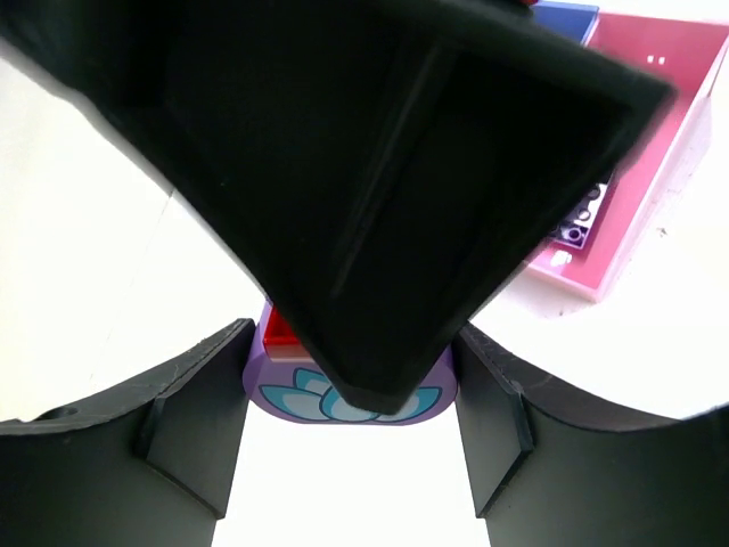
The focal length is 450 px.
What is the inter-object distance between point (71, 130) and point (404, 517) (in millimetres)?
542

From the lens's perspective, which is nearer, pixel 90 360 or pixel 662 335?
pixel 662 335

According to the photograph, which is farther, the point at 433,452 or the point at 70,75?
the point at 433,452

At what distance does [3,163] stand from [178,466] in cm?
58.4

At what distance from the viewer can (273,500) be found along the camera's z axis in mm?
427

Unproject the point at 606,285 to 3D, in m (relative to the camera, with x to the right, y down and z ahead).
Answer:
(0.170, 0.004, 0.314)

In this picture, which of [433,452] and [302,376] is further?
[433,452]

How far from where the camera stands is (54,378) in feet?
1.866

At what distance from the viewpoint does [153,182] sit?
21.79 inches

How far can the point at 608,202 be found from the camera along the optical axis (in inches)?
12.66

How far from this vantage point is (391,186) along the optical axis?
0.210ft

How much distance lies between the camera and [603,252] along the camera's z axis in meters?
0.318

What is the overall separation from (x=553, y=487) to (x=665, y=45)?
1.035ft

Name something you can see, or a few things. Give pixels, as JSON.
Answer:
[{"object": "red brick", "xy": [279, 328]}, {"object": "pink tray", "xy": [647, 171]}]

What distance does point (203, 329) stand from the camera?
1.666ft

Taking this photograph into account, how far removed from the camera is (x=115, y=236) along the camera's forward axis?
54.6 centimetres

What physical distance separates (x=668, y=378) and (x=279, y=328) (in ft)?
0.934

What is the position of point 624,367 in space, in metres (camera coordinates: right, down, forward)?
(0.177, 0.060, 0.304)
